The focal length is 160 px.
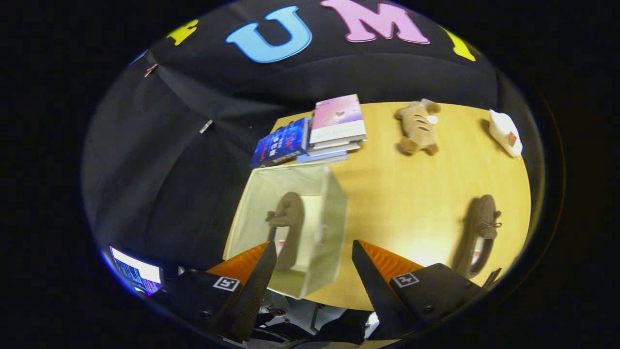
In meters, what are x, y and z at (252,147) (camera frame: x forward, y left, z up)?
(0.992, 0.426, 0.256)

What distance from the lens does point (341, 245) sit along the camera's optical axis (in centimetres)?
35.4

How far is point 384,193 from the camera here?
383mm

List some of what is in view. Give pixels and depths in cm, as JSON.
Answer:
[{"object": "open storage box", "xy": [334, 213], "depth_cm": 30.6}, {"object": "bench", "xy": [402, 194], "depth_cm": 36.0}]

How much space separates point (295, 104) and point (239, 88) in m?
0.333

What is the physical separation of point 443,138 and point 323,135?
38.5 centimetres

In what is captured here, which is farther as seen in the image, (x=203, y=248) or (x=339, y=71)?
(x=203, y=248)

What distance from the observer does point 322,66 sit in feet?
1.547

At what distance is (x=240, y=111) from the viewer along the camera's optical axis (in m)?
0.803

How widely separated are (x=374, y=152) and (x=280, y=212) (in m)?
0.344

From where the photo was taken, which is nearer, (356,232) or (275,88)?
(356,232)

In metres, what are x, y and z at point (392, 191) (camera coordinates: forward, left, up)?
(0.376, -0.198, -0.031)

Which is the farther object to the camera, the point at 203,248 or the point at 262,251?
the point at 203,248

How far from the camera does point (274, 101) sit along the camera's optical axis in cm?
71.7

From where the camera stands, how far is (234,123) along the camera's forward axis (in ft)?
2.851

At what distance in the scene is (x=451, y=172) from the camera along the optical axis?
1.022 feet

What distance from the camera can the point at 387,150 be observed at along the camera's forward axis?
0.440 meters

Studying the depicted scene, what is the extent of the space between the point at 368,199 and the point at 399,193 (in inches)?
3.36
